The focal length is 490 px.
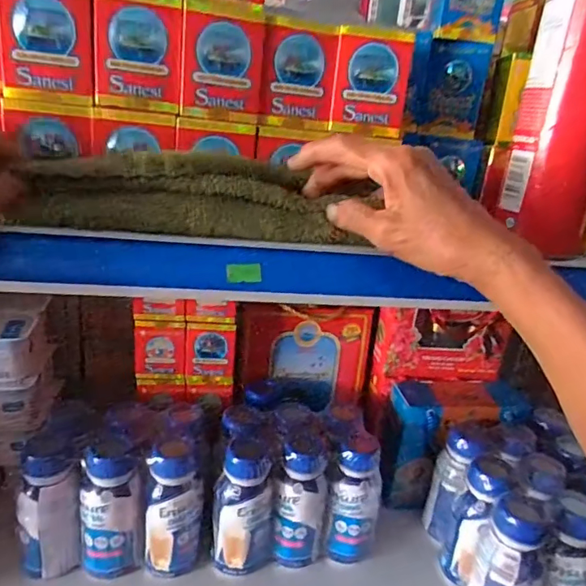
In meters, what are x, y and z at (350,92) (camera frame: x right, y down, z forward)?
(0.042, -0.149, 0.366)

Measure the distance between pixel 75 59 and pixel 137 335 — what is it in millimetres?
301

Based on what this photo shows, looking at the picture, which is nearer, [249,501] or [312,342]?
[249,501]

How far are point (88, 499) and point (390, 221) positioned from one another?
14.86 inches

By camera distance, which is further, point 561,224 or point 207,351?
point 207,351

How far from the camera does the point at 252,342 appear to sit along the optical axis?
608 mm

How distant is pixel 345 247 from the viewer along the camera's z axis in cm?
32.0

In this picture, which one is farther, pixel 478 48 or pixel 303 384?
pixel 303 384

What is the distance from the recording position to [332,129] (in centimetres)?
37.1

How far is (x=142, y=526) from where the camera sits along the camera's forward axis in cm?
47.7

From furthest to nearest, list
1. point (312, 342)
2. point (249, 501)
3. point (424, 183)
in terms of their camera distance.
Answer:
1. point (312, 342)
2. point (249, 501)
3. point (424, 183)

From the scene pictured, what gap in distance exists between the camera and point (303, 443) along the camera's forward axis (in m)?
0.50

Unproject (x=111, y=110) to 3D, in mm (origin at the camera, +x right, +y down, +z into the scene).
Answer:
(-121, -122, 330)

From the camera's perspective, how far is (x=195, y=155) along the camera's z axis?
32.2 cm

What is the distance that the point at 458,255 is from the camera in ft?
0.90

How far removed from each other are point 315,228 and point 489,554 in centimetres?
34.3

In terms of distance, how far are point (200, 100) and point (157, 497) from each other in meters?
0.36

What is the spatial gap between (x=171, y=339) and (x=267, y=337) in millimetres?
120

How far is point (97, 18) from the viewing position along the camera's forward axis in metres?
0.32

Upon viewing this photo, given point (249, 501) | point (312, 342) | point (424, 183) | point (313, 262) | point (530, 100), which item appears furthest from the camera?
point (312, 342)

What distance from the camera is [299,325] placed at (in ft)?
2.02

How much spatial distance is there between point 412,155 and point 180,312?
0.33 metres

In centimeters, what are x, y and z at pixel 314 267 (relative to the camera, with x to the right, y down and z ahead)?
(1.4, -1.7, 32.9)
